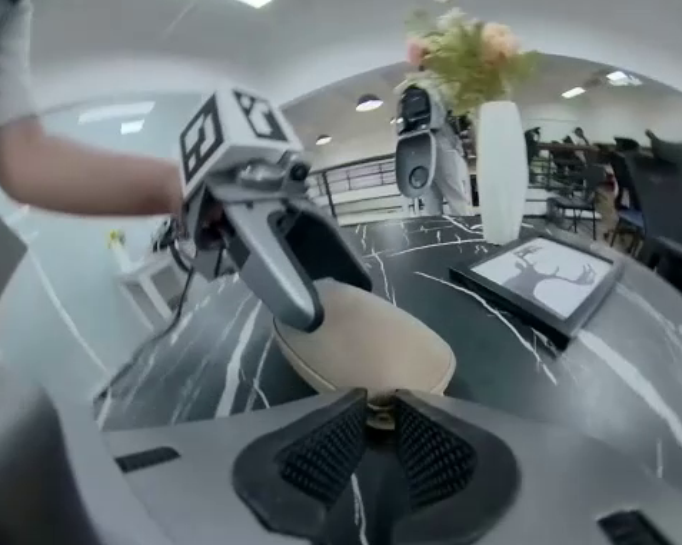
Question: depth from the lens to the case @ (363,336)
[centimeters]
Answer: ~12.5 centimetres

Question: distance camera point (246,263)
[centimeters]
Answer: ~13.5 centimetres

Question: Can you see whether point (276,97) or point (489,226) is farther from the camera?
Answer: Point (276,97)

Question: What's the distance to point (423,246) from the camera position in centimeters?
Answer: ~34.4 centimetres

